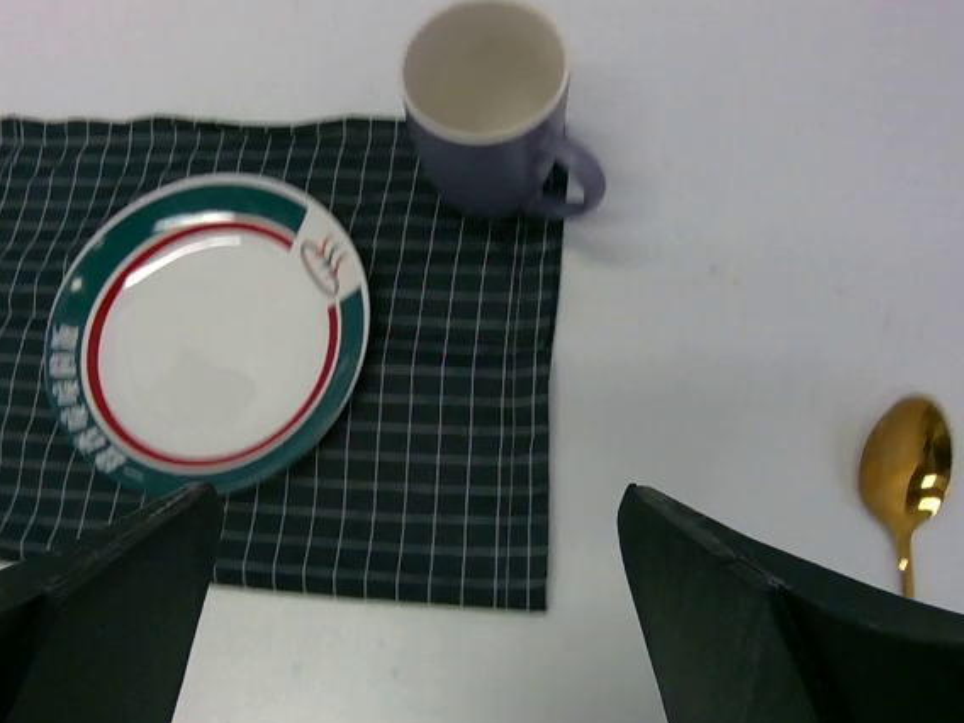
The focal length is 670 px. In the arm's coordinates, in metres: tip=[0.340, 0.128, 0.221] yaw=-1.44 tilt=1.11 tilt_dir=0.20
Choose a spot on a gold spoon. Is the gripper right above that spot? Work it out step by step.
Gold spoon: at (905, 476)
Spot straight below the gripper: (472, 543)
Error right in the image ≈ 0.210 m
Error up in the image ≈ 0.029 m
Image right, in the arm's axes = (cos(yaw), sin(yaw)) = (cos(-1.44), sin(-1.44)) = (0.130, -0.991)
Image up, in the arm's axes = (-sin(yaw), cos(yaw)) = (0.991, 0.130)
Move = error right · image right + error up · image up = 0.210 · (0.130, -0.991) + 0.029 · (0.991, 0.130) = (0.056, -0.204) m
Goal = tip + move = (0.340, 0.128) + (0.056, -0.204) = (0.396, -0.076) m
Distance to move = √(0.056² + (-0.204)²) = 0.212 m
Lined up (within 0.02 m)? 0.212 ≥ 0.02, so no
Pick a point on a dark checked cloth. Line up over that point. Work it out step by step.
Dark checked cloth: at (455, 442)
Spot straight below the gripper: (472, 543)
Error right in the image ≈ -0.009 m
Error up in the image ≈ 0.056 m
Image right, in the arm's axes = (cos(yaw), sin(yaw)) = (cos(-1.44), sin(-1.44)) = (0.130, -0.991)
Image up, in the arm's axes = (-sin(yaw), cos(yaw)) = (0.991, 0.130)
Move = error right · image right + error up · image up = -0.009 · (0.130, -0.991) + 0.056 · (0.991, 0.130) = (0.054, 0.016) m
Goal = tip + move = (0.340, 0.128) + (0.054, 0.016) = (0.394, 0.144) m
Distance to move = √(0.054² + 0.016²) = 0.056 m
Lined up before moving (within 0.02 m)? 0.056 ≥ 0.02, so no
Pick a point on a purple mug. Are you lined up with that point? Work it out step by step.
Purple mug: at (489, 102)
Spot straight below the gripper: (472, 543)
Error right in the image ≈ 0.017 m
Error up in the image ≈ 0.209 m
Image right, in the arm's axes = (cos(yaw), sin(yaw)) = (cos(-1.44), sin(-1.44)) = (0.130, -0.991)
Image up, in the arm's axes = (-sin(yaw), cos(yaw)) = (0.991, 0.130)
Move = error right · image right + error up · image up = 0.017 · (0.130, -0.991) + 0.209 · (0.991, 0.130) = (0.209, 0.010) m
Goal = tip + move = (0.340, 0.128) + (0.209, 0.010) = (0.549, 0.138) m
Distance to move = √(0.209² + 0.010²) = 0.209 m
Lined up (within 0.02 m)? 0.209 ≥ 0.02, so no
